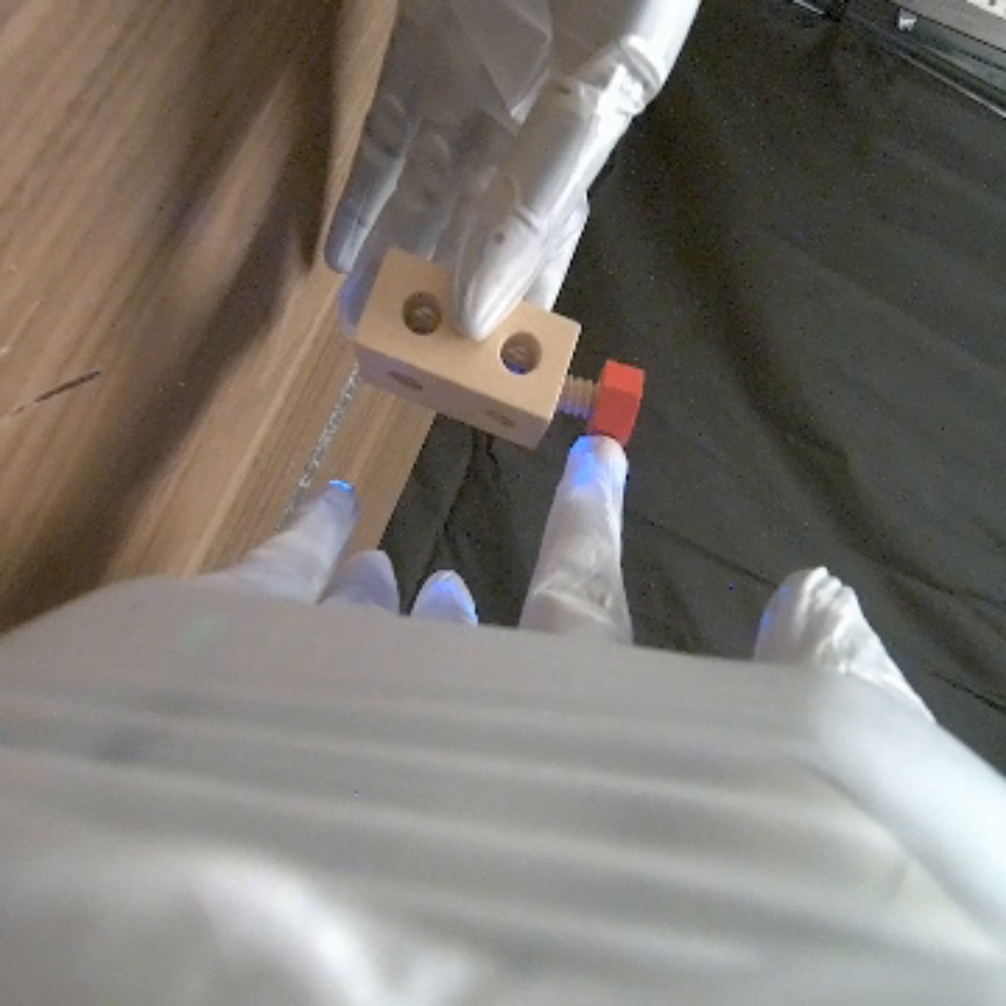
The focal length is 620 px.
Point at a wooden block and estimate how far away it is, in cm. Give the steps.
Pixel: (484, 381)
Opposite edges: (366, 309), (560, 389)
Apparent size = √((560 − 366)² + (389 − 309)²) = 210 px
Real size ≈ 5.8 cm
Depth = focal length × real size / apparent size = 620 × 5.8 / 210 = 17.1 cm
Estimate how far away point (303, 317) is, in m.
0.290
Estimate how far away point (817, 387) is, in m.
0.728
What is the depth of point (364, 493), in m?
0.513
